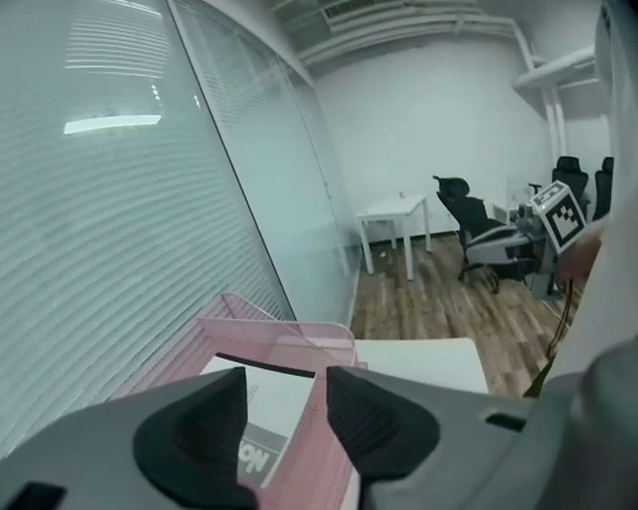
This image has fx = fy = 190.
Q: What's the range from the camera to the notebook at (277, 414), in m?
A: About 0.176 m
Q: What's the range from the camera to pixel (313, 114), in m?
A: About 1.803 m
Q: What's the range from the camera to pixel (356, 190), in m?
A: About 2.666 m
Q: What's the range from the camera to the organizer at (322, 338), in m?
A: About 0.250 m
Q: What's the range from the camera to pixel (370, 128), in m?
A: About 2.369 m
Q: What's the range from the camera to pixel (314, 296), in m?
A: About 1.006 m
